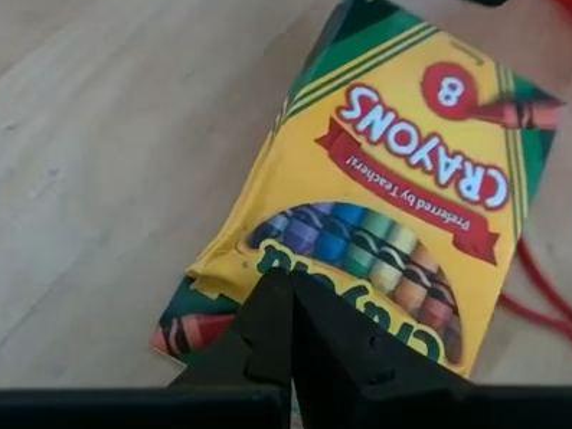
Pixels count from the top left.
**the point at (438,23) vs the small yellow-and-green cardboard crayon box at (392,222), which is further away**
Farther: the point at (438,23)

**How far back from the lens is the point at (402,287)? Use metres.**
0.097 metres, roughly.

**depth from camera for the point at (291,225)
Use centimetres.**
Somewhere near 9.5 centimetres.

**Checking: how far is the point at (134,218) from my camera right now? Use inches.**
3.8 inches.

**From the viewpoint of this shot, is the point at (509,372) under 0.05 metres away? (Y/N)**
N

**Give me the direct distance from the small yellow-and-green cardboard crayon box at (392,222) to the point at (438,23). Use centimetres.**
Looks like 7.0 centimetres.

